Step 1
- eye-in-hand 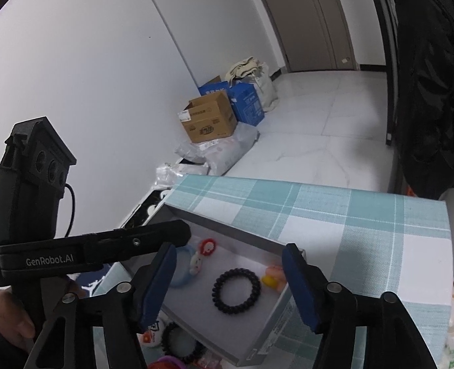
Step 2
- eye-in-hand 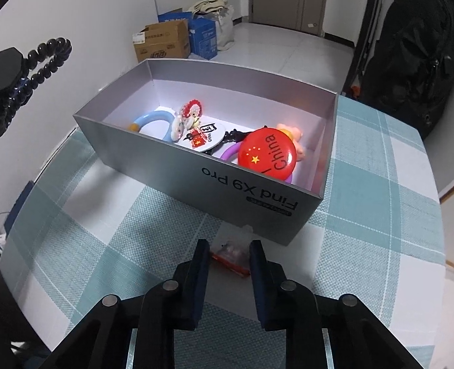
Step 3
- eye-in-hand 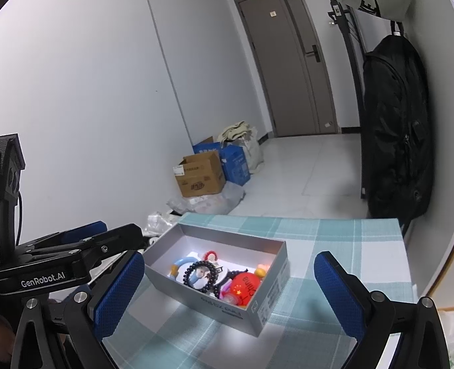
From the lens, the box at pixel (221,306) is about 17.0 cm away.
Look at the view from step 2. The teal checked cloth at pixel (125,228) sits 13.8 cm from the camera.
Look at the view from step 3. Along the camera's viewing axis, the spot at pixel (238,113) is 204.3 cm out.
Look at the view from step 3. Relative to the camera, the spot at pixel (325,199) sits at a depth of 108.7 cm.
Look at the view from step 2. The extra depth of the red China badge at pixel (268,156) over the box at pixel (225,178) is 4.4 cm.
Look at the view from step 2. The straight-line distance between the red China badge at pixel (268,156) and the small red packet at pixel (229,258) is 7.2 cm.
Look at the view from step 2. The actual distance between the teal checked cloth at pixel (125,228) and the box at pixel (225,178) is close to 9.3 cm.
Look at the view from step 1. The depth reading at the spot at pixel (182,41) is 108.6 cm.
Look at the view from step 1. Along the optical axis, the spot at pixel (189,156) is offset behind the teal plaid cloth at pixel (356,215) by 98.4 cm.
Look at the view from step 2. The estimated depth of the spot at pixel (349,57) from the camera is 136.1 cm.
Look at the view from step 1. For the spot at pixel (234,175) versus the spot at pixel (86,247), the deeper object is the spot at pixel (234,175).
